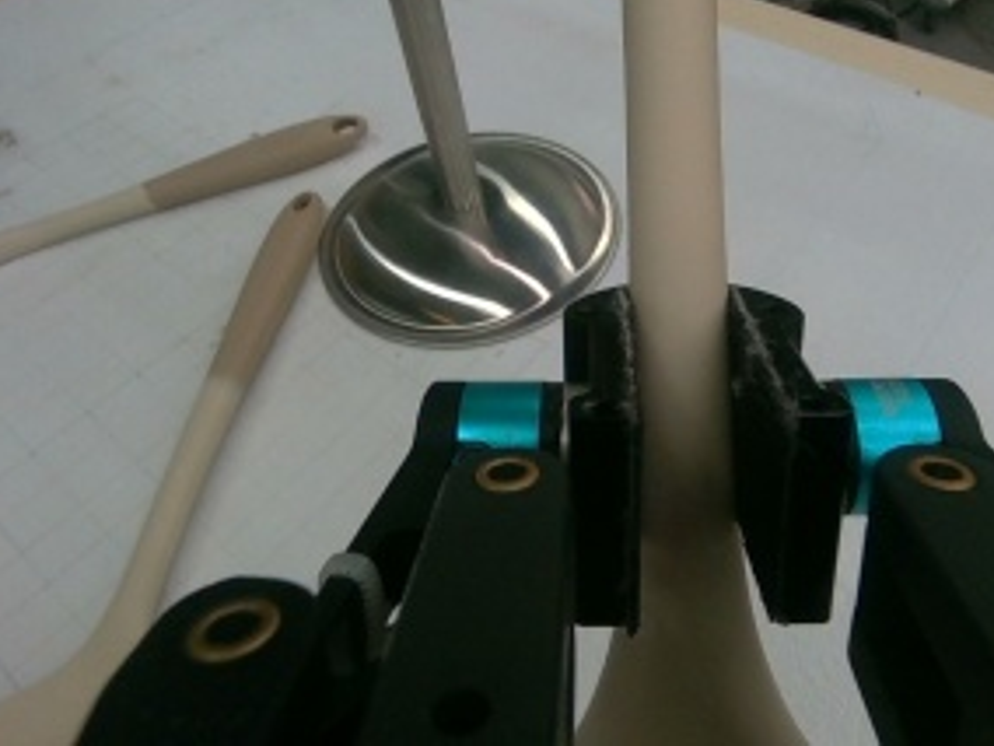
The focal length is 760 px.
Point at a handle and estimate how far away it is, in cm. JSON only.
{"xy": [274, 155], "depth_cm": 40.1}
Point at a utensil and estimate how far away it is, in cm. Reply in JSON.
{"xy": [33, 705], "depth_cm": 23.9}
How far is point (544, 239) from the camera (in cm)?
36.3
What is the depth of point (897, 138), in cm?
40.7
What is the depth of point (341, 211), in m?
0.387
